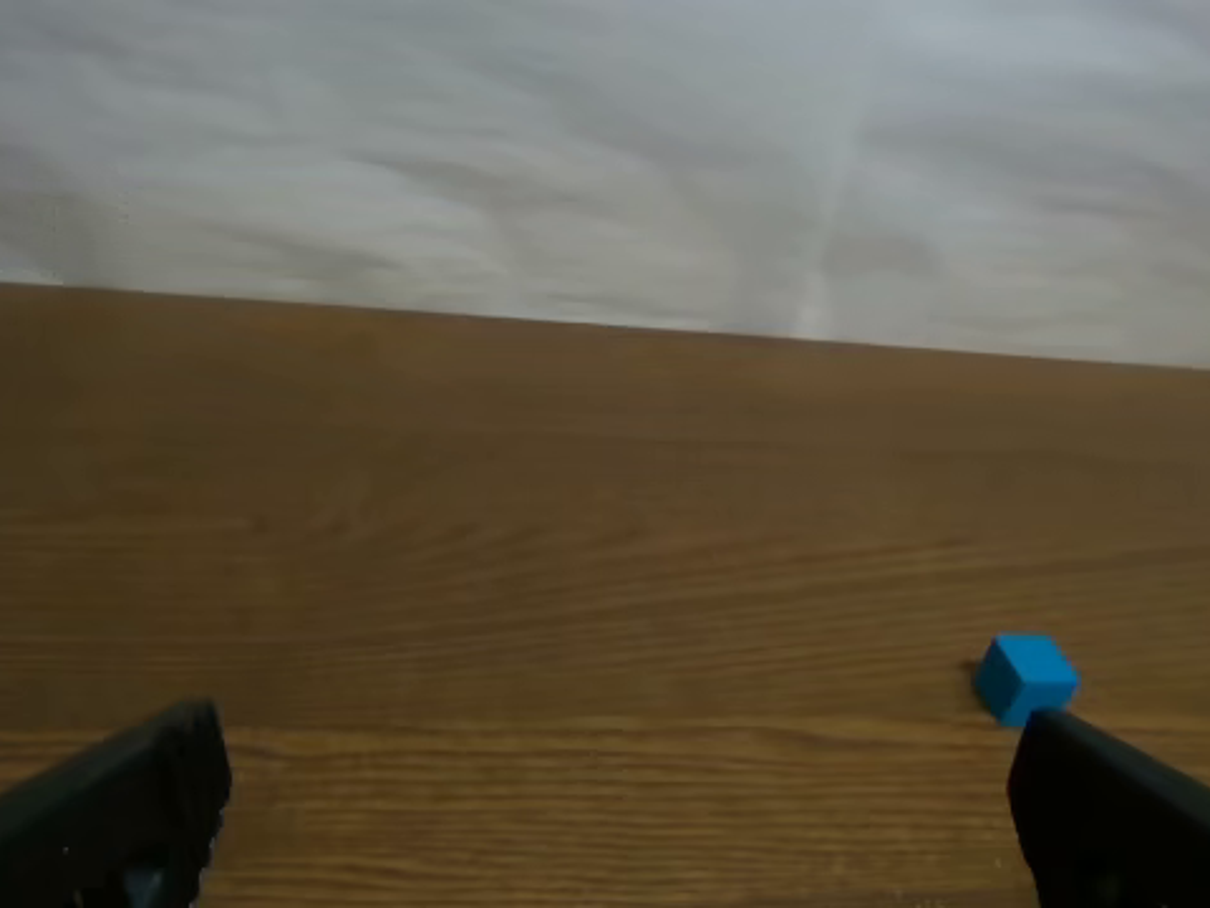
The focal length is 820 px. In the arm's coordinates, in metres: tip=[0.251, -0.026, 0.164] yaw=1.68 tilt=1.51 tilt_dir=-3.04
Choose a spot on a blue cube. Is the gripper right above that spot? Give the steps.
Blue cube: pixel (1027, 679)
Spot straight below the gripper: below the image
Error right in the image ≈ 0.181 m
Error up in the image ≈ 0.187 m
Image right, in the arm's axes = (cos(yaw), sin(yaw)) = (cos(1.68), sin(1.68)) = (-0.109, 0.994)
Image up, in the arm's axes = (-sin(yaw), cos(yaw)) = (-0.994, -0.109)
Move = error right × image right + error up × image up = 0.181 × (-0.109, 0.994) + 0.187 × (-0.994, -0.109) = (-0.206, 0.160) m
New position = tip + move = (0.251, -0.026) + (-0.206, 0.160) = (0.045, 0.134) m
Distance to move = √((-0.206)² + 0.160²) = 0.261 m
Lined up (within 0.02 m)? 0.261 ≥ 0.02, so no
